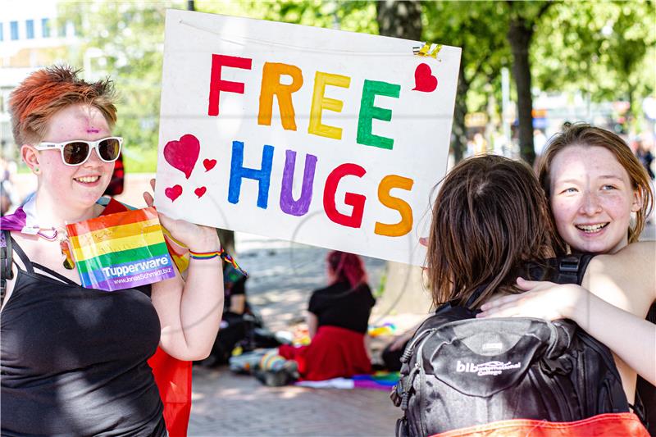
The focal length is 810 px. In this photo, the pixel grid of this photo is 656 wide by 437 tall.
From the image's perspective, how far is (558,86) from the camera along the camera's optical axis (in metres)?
30.1

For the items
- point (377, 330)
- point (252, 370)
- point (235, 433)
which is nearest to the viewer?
point (235, 433)

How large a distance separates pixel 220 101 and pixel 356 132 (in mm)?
468

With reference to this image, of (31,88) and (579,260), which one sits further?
(31,88)

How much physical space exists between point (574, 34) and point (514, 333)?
57.7ft

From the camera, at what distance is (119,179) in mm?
5504

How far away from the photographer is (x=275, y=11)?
12852mm

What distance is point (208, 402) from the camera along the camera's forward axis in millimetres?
6375

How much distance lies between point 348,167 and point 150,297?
0.77 meters

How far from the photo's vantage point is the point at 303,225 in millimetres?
2713

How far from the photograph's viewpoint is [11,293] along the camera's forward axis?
2287mm

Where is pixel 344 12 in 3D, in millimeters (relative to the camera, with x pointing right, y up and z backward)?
(258, 3163, -12398)

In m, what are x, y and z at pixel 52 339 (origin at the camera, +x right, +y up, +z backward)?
(-0.77, -0.34, -2.26)

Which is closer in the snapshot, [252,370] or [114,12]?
[252,370]

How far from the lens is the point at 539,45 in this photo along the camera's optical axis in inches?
756

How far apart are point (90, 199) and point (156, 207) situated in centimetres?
30

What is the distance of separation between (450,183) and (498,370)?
0.51 metres

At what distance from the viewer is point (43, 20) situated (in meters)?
41.6

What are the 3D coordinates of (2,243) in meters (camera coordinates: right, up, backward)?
(-0.94, -0.07, -2.33)

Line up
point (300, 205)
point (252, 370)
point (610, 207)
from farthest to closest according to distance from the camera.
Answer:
1. point (252, 370)
2. point (300, 205)
3. point (610, 207)

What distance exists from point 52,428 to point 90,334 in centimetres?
28

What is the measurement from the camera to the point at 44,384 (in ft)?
7.45

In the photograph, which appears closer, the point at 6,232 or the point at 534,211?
the point at 534,211
